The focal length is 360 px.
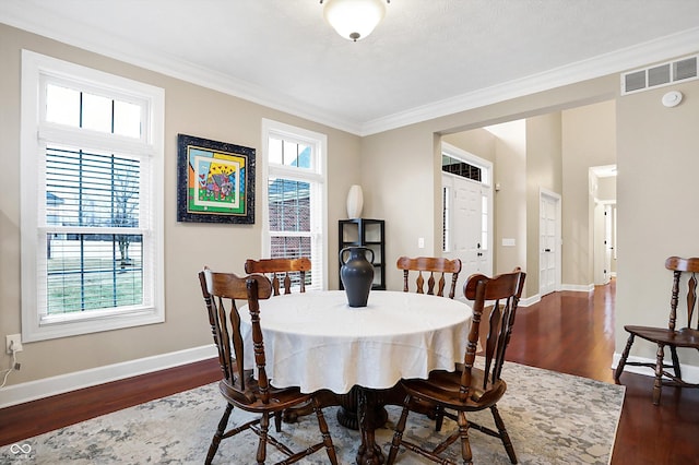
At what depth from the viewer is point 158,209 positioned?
10.0 feet

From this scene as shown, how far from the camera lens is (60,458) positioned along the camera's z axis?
1789 millimetres

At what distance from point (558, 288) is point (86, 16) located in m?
8.68

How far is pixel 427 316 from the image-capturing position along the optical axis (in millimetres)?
1810

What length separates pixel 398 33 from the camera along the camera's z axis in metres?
2.70

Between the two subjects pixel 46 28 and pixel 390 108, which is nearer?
pixel 46 28

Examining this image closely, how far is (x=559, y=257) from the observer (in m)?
7.79

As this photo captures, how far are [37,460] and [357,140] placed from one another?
4.31 m

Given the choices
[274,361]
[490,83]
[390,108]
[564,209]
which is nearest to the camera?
[274,361]

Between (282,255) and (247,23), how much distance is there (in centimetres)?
234

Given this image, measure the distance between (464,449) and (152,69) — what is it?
349 centimetres

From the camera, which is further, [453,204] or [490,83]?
[453,204]

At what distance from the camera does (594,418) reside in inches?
86.7

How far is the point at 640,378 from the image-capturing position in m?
2.84

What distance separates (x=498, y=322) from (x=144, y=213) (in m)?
2.86

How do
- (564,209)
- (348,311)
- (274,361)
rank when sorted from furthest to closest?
(564,209), (348,311), (274,361)

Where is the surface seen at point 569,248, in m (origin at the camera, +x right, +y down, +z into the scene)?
(4.82, 0.35, 7.87)

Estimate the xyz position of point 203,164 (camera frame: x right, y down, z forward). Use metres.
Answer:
(-1.35, -0.63, 3.32)

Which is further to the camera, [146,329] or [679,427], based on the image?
[146,329]

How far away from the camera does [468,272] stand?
575cm

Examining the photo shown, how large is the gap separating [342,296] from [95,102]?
2.46 metres

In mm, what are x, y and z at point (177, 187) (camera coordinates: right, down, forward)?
(-1518, -400, 3166)

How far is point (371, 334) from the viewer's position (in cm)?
150
